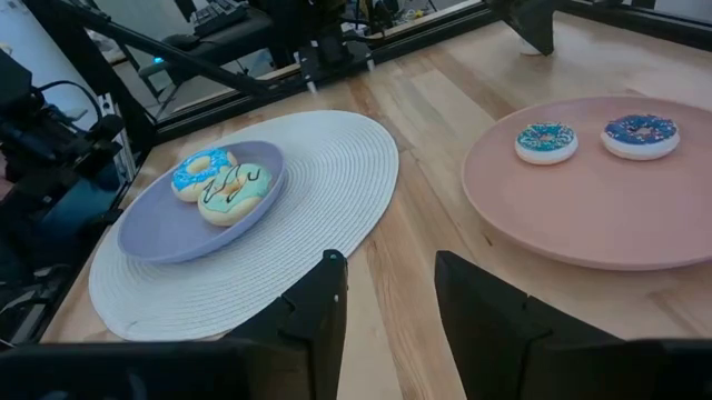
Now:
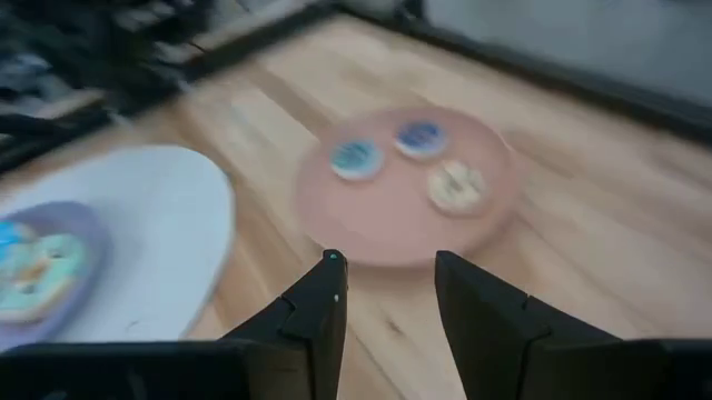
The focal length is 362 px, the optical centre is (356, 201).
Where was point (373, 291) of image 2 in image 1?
[538, 280]
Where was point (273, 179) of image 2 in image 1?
[441, 152]
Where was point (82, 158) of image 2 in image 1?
[278, 114]
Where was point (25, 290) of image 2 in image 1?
[225, 199]
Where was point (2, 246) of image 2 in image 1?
[216, 165]
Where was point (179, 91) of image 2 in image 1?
[365, 69]
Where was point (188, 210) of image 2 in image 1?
[356, 166]
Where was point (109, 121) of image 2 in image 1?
[303, 88]
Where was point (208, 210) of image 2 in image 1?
[374, 169]
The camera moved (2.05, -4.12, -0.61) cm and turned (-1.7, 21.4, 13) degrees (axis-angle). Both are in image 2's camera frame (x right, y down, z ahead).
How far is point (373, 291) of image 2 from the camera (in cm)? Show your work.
Match in image 1: (538, 280)
Lens distortion: small
Corrected for the turn = (538, 280) rotated by (1.7, -21.4, -13) degrees = (400, 237)
Disparity in y = 237 - 291 = -54 px
Pixels from centre = 237 - 201 = 36 px
Depth = (focal length * move down - pixels from centre * move ahead) / disparity = (362 * (-4.12) - 36 * (-0.61)) / (-54) = (-1491.44 - (-21.96)) / (-54) = -1469.48 / (-54) = 27.2 cm
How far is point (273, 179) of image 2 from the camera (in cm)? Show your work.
Match in image 1: (441, 152)
Lens distortion: small
Corrected for the turn = (441, 152) rotated by (1.7, -21.4, -13) degrees = (291, 139)
Disparity in y = 139 - 179 = -40 px
Pixels from centre = 139 - 201 = -62 px
Depth = (focal length * move down - pixels from centre * move ahead) / disparity = (362 * (-4.12) - (-62) * (-0.61)) / (-40) = (-1491.44 - 37.82) / (-40) = -1529.26 / (-40) = 38.2 cm
